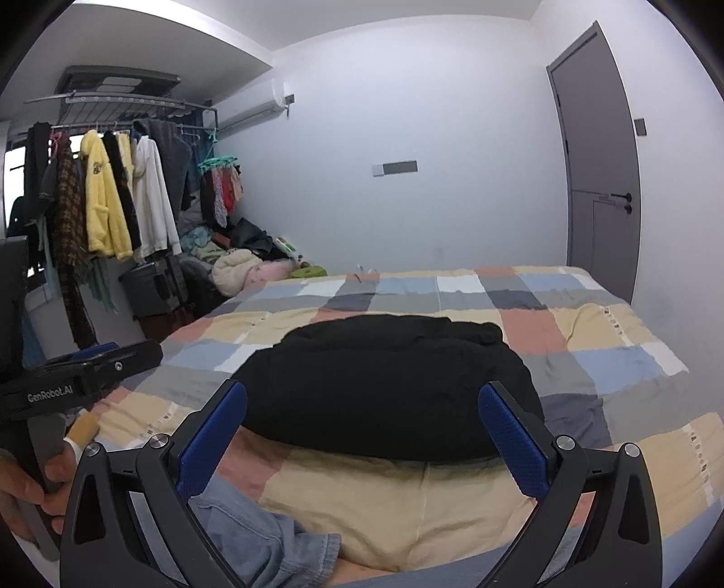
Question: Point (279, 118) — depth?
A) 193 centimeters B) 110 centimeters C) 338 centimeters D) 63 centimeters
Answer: A

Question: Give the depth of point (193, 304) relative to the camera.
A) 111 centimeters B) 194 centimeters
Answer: B

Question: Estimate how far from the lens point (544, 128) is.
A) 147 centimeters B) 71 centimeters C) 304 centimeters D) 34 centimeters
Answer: A

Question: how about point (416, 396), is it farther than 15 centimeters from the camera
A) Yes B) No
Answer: A

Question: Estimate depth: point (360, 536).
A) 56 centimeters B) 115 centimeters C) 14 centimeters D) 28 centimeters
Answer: D

